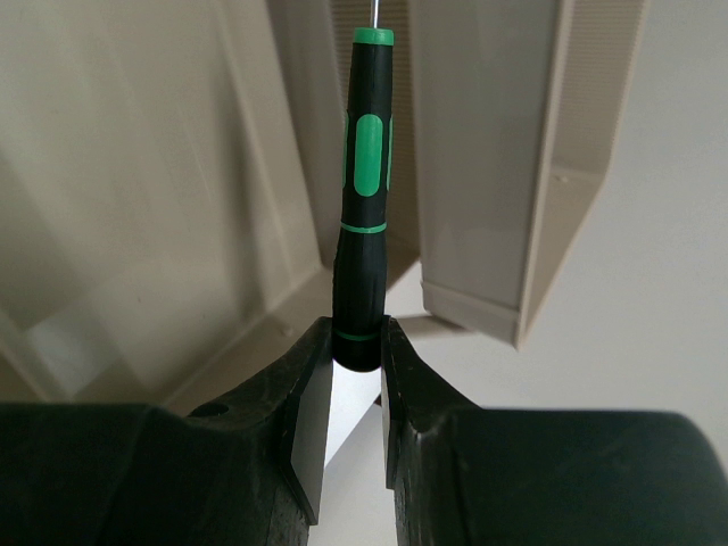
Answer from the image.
* **depth reading for the screwdriver at <366, 170>:** 11.9 cm
* **farther one between the spot at pixel <412, 265> and the spot at pixel <124, 387>:** the spot at pixel <412, 265>
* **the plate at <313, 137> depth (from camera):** not in this picture
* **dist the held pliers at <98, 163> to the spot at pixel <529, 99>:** not in this picture
